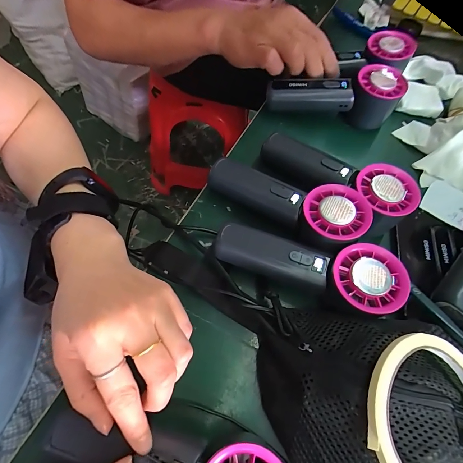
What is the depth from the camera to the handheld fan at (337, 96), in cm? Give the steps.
Opposite edges: (273, 79), (396, 106)
Physical span parallel to the image plane ~ 15.6 cm
Span in pixels = sqrt((396 - 273)**2 + (106 - 79)**2) = 126 px
Focal length ~ 280 px
Depth = focal length * physical span / span in pixels = 280 * 15.6 / 126 = 34.7 cm
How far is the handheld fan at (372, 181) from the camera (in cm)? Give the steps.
Opposite edges: (275, 132), (401, 219)
Physical span parallel to the image plane ~ 15.8 cm
Span in pixels = sqrt((401 - 275)**2 + (219 - 132)**2) = 153 px
Depth = focal length * physical span / span in pixels = 280 * 15.8 / 153 = 28.9 cm
